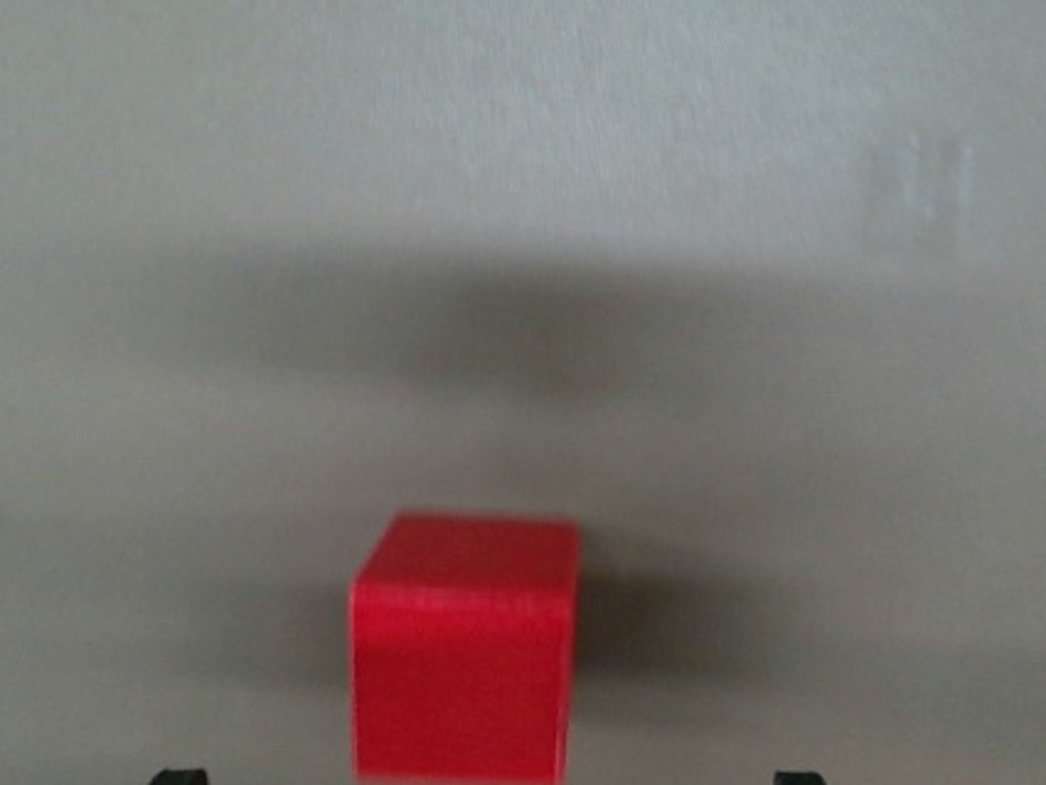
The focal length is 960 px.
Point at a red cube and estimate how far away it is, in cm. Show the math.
Position in the image: (463, 653)
Endpoints: (348, 645), (574, 656)
Size in pixels = sqrt((574 - 348)^2 + (656 - 645)^2) = 226 px
Real size: about 5.0 cm
Distance from the camera = focal length * real size / size in pixels = 960 * 5.0 / 226 = 21.2 cm
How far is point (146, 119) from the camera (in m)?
0.231
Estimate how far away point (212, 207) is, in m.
0.235
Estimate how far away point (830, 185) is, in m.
0.228
